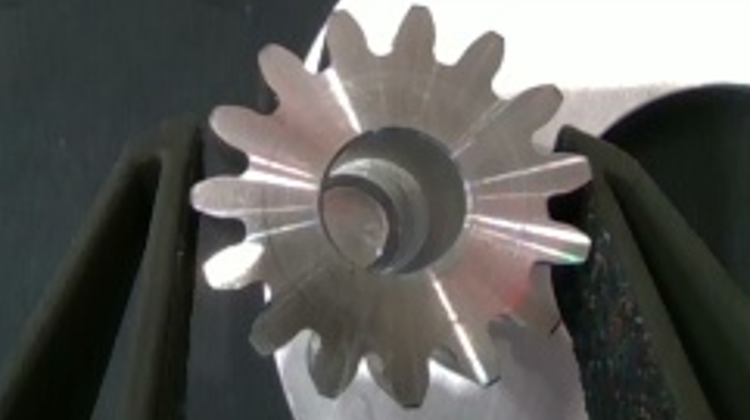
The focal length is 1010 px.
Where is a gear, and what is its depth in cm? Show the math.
Location: (390, 194)
Edge pixels: (260, 350), (493, 91)
Size in pixels = sqrt((493 - 260)**2 + (350 - 91)**2) = 348 px
Real size ~ 3.6 cm
Distance from the camera = focal length * real size / size in pixels = 1010 * 3.6 / 348 = 10.4 cm
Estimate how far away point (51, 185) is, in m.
0.171
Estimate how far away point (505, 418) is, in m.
0.156
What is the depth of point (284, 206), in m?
0.104
